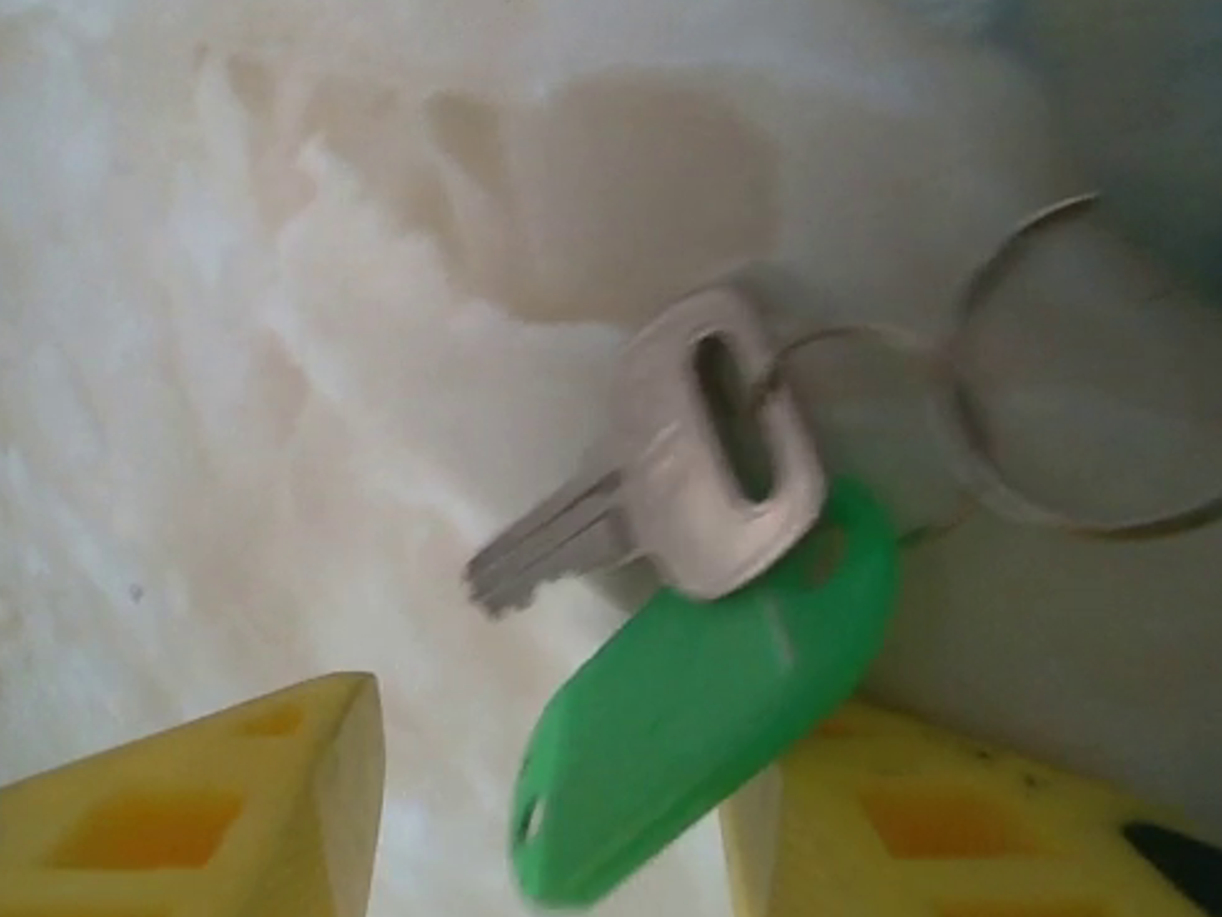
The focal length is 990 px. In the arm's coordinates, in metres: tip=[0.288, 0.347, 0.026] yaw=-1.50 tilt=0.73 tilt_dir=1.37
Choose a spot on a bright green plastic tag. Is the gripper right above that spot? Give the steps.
Bright green plastic tag: pixel (707, 705)
Going straight down, the gripper lands at: (629, 662)
Error right in the image ≈ 0.020 m
Error up in the image ≈ 0.015 m, ignoring height (the point only appears below the landing spot because of the viewpoint)
Image right, in the arm's axes = (cos(yaw), sin(yaw)) = (cos(-1.50), sin(-1.50)) = (0.071, -0.997)
Image up, in the arm's axes = (-sin(yaw), cos(yaw)) = (0.997, 0.071)
Move = error right × image right + error up × image up = 0.020 × (0.071, -0.997) + 0.015 × (0.997, 0.071) = (0.016, -0.019) m
Target = tip + move = (0.288, 0.347) + (0.016, -0.019) = (0.304, 0.328) m
Distance to move = √(0.016² + (-0.019)²) = 0.025 m
Lined up (within 0.02 m)? 0.025 ≥ 0.02, so no
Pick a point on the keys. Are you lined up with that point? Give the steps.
Keys: pixel (674, 484)
Going straight down, the gripper lands at: (629, 662)
Error right in the image ≈ 0.011 m
Error up in the image ≈ 0.026 m
Image right, in the arm's axes = (cos(yaw), sin(yaw)) = (cos(-1.50), sin(-1.50)) = (0.071, -0.997)
Image up, in the arm's axes = (-sin(yaw), cos(yaw)) = (0.997, 0.071)
Move = error right × image right + error up × image up = 0.011 × (0.071, -0.997) + 0.026 × (0.997, 0.071) = (0.027, -0.009) m
Target = tip + move = (0.288, 0.347) + (0.027, -0.009) = (0.315, 0.338) m
Distance to move = √(0.027² + (-0.009)²) = 0.028 m
Lined up (within 0.02 m)? 0.028 ≥ 0.02, so no
